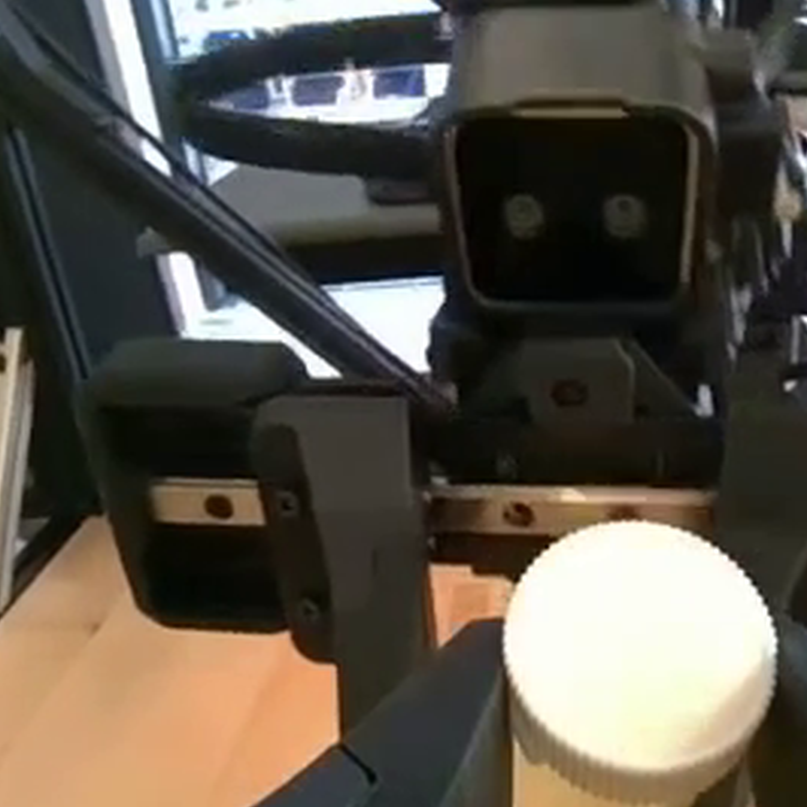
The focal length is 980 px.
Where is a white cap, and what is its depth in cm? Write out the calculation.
Location: (635, 620)
Edge pixels: (640, 523), (640, 802)
Size in pixels = 802 − 523 = 279 px
Real size ≈ 2.7 cm
Distance from the camera = focal length × real size ÷ size in pixels = 980 × 2.7 ÷ 279 = 9.5 cm
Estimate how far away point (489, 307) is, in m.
0.182
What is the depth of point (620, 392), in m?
0.176
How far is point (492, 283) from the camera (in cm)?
18.0
